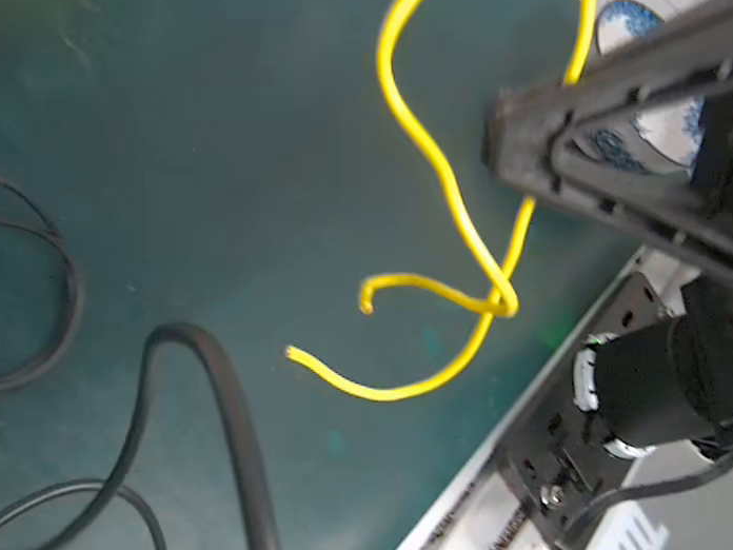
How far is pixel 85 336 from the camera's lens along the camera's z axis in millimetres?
271

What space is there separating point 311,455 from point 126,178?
0.465 feet

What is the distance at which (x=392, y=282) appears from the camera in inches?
14.78

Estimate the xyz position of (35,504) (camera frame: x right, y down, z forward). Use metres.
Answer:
(-0.121, 0.077, 0.239)

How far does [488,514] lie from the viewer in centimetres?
36.6

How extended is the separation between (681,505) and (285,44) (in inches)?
13.88

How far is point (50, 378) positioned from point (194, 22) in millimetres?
189

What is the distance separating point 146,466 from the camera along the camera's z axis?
10.57 inches

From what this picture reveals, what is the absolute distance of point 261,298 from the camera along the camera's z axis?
1.074 feet

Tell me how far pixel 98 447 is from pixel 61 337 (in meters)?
0.04

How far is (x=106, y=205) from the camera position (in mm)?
296

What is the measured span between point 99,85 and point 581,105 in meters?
0.23

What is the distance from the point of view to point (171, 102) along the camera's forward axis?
333mm

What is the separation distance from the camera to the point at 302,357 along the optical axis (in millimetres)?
328

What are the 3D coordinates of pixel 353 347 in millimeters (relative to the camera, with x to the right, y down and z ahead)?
(-9, 34, 350)

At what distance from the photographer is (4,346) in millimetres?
251

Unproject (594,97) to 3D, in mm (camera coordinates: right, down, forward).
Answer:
(48, -36, 165)

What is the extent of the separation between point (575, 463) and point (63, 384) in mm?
270
